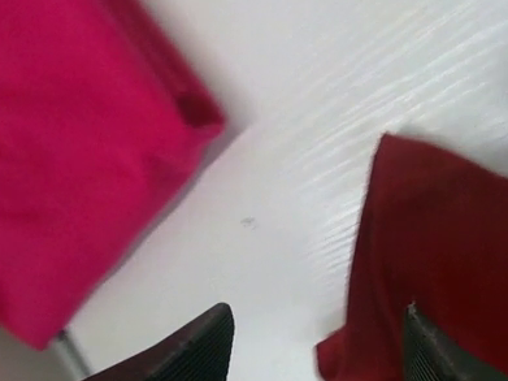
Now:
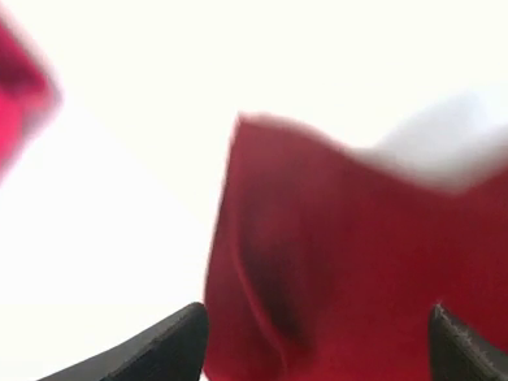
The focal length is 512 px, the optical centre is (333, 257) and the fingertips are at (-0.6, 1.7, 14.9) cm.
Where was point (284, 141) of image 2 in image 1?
[423, 152]
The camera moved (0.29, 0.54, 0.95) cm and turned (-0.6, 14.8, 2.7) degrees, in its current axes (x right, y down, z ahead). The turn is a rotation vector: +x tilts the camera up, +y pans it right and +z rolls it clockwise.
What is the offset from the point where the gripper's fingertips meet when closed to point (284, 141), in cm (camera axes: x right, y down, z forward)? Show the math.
In image 1: (423, 152)
Lens distortion: small
Without the rotation = (423, 152) rotated by (0.6, -14.8, -2.7) degrees = (285, 147)
Shift in y = 147 − 141 = 6 px, too small to triangulate
Depth ≈ 19.5 cm
Right of the camera = (x − centre x) × depth ÷ focal length = (284 − 333) × 19.5 ÷ 512 = -1.9 cm
Down from the camera = (y − centre y) × depth ÷ focal length = (141 − 257) × 19.5 ÷ 512 = -4.4 cm
From the fingertips = (right, down, depth) − fingertips = (-1.9, -4.4, 19.5) − (-0.6, 1.7, 14.9) = (-1.3, -6.1, 4.6) cm
Would the fingertips close on that exact spot? no
